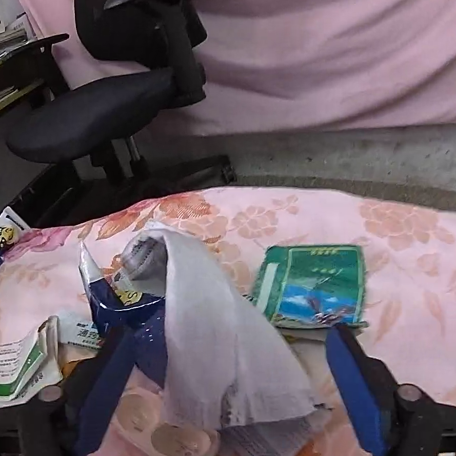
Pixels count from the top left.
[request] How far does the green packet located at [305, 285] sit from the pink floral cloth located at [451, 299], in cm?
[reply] 9.6cm
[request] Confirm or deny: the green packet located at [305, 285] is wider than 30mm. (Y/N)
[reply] Y
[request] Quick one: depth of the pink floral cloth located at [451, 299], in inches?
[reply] 6.2in
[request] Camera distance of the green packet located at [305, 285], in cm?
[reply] 18.4cm
